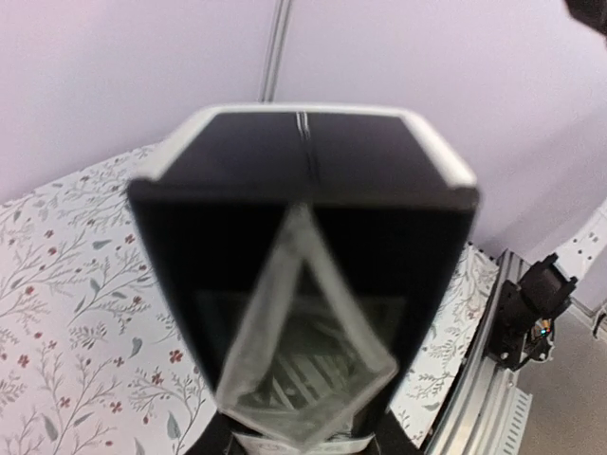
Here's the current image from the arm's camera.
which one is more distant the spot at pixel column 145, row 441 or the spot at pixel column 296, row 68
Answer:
The spot at pixel column 296, row 68.
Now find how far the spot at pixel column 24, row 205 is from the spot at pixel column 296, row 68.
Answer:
27.3 in.
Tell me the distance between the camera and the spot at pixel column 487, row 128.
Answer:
21.6 in.
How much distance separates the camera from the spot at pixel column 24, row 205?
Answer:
16.7 in.
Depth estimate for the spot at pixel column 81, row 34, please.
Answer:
15.4 in.
